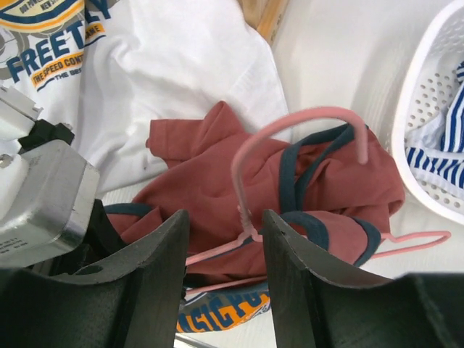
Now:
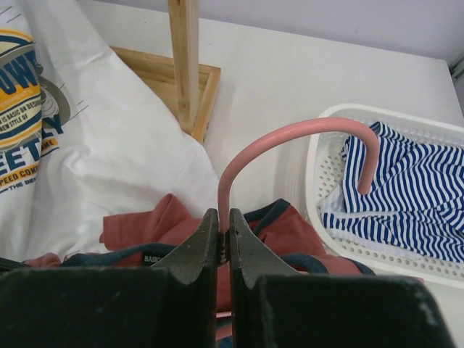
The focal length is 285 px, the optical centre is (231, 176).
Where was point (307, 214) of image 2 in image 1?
[390, 144]
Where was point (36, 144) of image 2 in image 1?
[79, 28]
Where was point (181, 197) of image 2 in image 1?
[235, 107]
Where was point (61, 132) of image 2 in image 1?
[108, 17]
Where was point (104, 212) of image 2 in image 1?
[153, 114]
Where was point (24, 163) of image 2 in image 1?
[68, 50]
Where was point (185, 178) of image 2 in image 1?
[243, 84]
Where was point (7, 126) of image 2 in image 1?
[49, 4]
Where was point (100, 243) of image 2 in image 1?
[146, 147]
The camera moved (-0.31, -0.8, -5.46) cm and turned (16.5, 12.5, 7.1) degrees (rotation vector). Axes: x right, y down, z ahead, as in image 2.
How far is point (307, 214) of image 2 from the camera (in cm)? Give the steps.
Match in image 1: (390, 144)
Lens distortion: small
With the camera's turn undone = (390, 144) rotated by (-16.5, -12.5, -7.1) degrees = (316, 212)
Disparity in x = 316 - 307 = 9 px, too small to triangulate
Estimated depth ≈ 34.5 cm
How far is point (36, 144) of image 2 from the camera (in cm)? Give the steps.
Match in image 1: (79, 28)
Lens distortion: small
With the camera's turn undone = (79, 28) rotated by (-16.5, -12.5, -7.1) degrees = (-6, 131)
Disparity in x = -6 - 36 = -42 px
Pixels from centre = -6 - 231 = -237 px
Depth = (focal length · move right - pixels from centre · move ahead) / disparity = (285 · (-0.31) - (-237) · (-5.46)) / (-42) = (-88.35 - 1294.02) / (-42) = -1382.37 / (-42) = 32.9 cm
